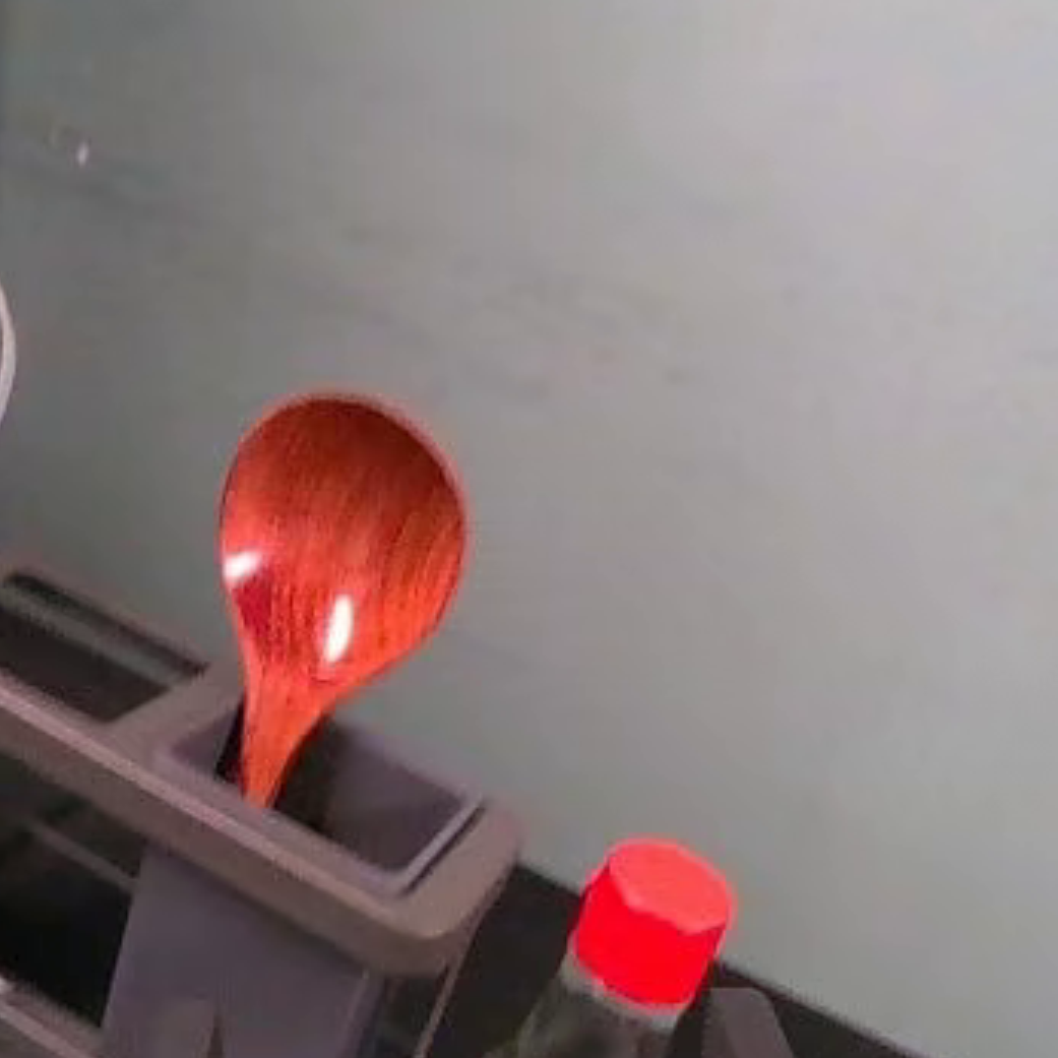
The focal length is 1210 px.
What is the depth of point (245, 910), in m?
0.263
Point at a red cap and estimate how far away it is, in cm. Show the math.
Position in the image: (660, 910)
Edges: (616, 995), (685, 848)
Apparent size = sqrt((685 - 616)**2 + (995 - 848)**2) = 162 px
Real size ~ 3.6 cm
Distance from the camera = focal length * real size / apparent size = 1210 * 3.6 / 162 = 26.9 cm
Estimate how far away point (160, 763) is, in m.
0.258
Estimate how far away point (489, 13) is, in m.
0.751
